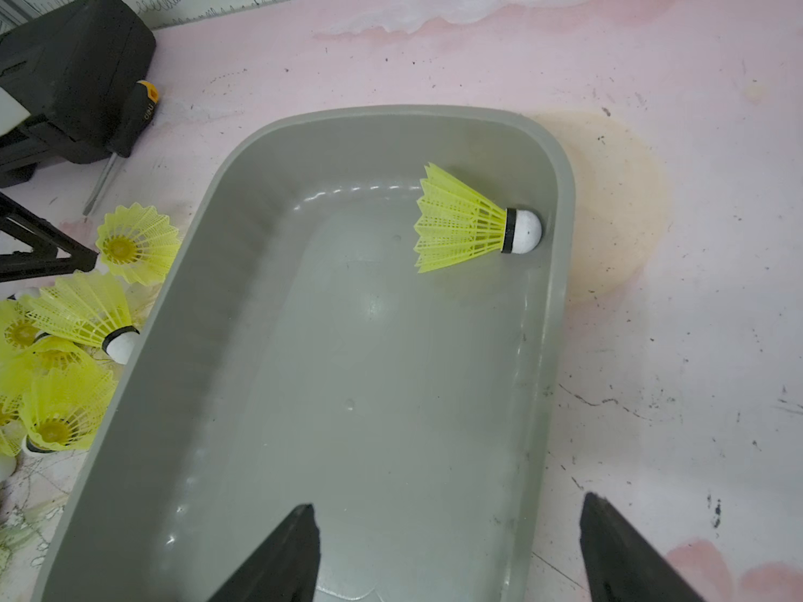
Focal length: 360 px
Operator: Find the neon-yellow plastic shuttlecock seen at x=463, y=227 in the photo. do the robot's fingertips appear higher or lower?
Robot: Lower
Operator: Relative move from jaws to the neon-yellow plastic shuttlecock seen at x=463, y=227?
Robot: Right by 0.9 centimeters, then up by 3.4 centimeters, then forward by 15.7 centimeters
